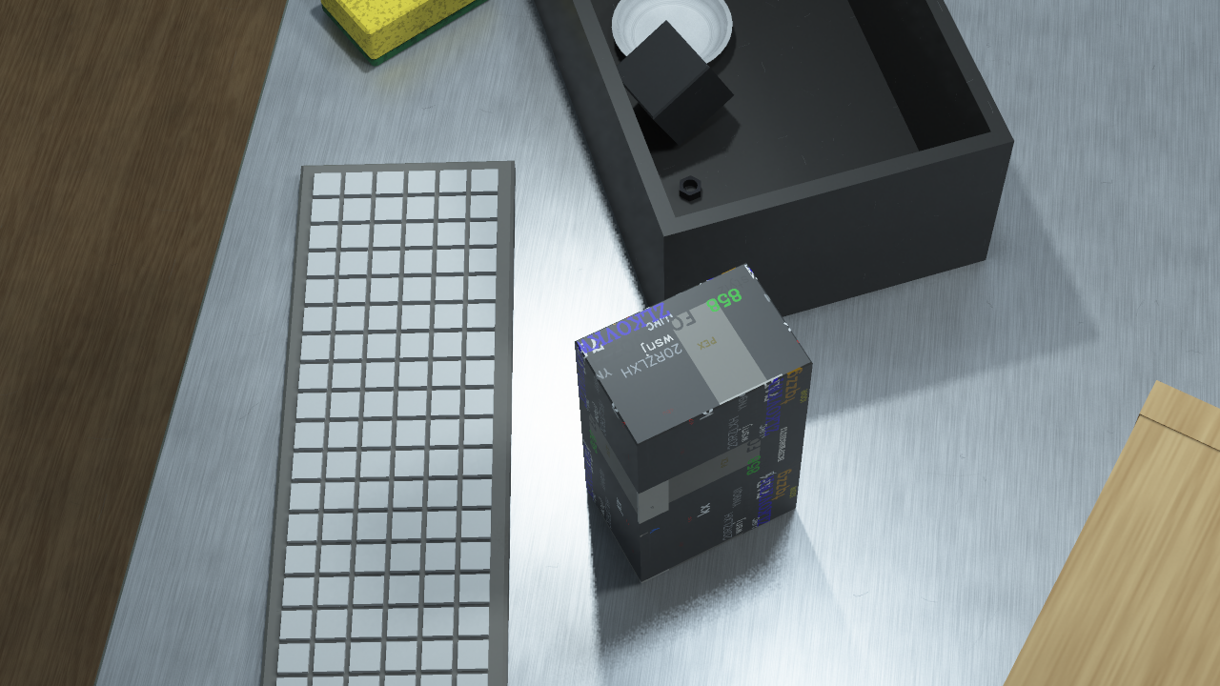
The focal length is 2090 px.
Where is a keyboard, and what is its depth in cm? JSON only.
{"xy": [396, 431], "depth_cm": 117.3}
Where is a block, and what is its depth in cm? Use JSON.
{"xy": [673, 83], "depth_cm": 123.7}
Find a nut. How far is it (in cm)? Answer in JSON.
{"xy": [693, 183], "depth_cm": 126.2}
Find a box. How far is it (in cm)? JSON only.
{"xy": [693, 420], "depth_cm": 100.4}
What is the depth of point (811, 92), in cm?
129.8
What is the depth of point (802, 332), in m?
1.215
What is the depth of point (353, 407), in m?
1.178
